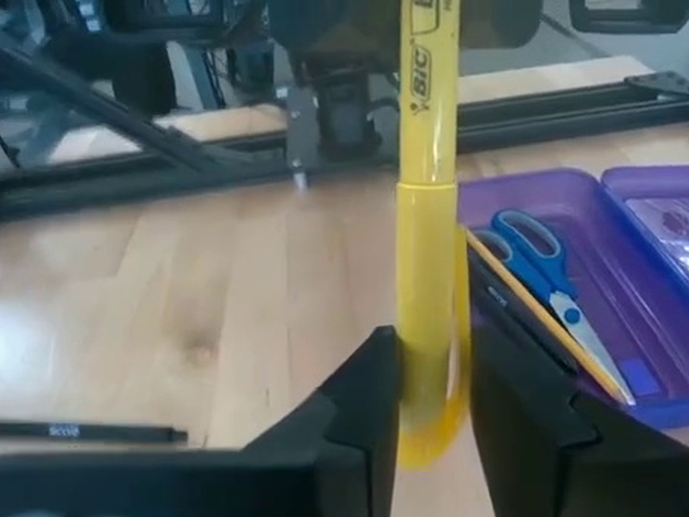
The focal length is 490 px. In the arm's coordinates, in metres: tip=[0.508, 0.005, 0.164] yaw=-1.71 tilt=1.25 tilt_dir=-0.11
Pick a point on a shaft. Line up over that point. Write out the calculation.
Shaft: at (423, 89)
Going straight down, the gripper lands at: (440, 355)
Error right in the image: about -0.001 m
Error up in the image: about 0.013 m
Image right, in the arm's axes = (cos(yaw), sin(yaw)) = (cos(-1.71), sin(-1.71)) = (-0.139, -0.990)
Image up, in the arm's axes = (-sin(yaw), cos(yaw)) = (0.990, -0.139)
Move = error right * image right + error up * image up = -0.001 * (-0.139, -0.990) + 0.013 * (0.990, -0.139) = (0.013, -0.001) m
New position = tip + move = (0.508, 0.005) + (0.013, -0.001) = (0.521, 0.004) m
Distance to move = sqrt(0.013^2 + (-0.001)^2) = 0.013 m
Already lined up (within 0.02 m)? 0.013 < 0.02, so yes
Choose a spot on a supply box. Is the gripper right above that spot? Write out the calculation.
Supply box: at (638, 304)
Going straight down, the gripper lands at: (440, 355)
Error right in the image: about 0.143 m
Error up in the image: about 0.171 m
Image right, in the arm's axes = (cos(yaw), sin(yaw)) = (cos(-1.71), sin(-1.71)) = (-0.139, -0.990)
Image up, in the arm's axes = (-sin(yaw), cos(yaw)) = (0.990, -0.139)
Move = error right * image right + error up * image up = 0.143 * (-0.139, -0.990) + 0.171 * (0.990, -0.139) = (0.149, -0.165) m
New position = tip + move = (0.508, 0.005) + (0.149, -0.165) = (0.657, -0.160) m
Distance to move = sqrt(0.149^2 + (-0.165)^2) = 0.222 m
Lined up (within 0.02 m)? 0.222 >= 0.02, so no
